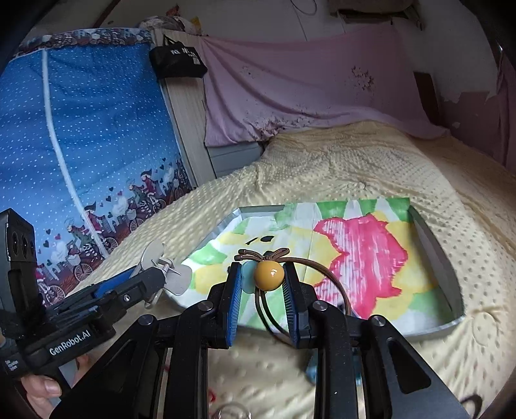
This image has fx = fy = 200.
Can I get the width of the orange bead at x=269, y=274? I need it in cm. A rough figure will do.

~2 centimetres

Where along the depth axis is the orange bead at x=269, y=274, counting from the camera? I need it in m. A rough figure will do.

~0.11 metres

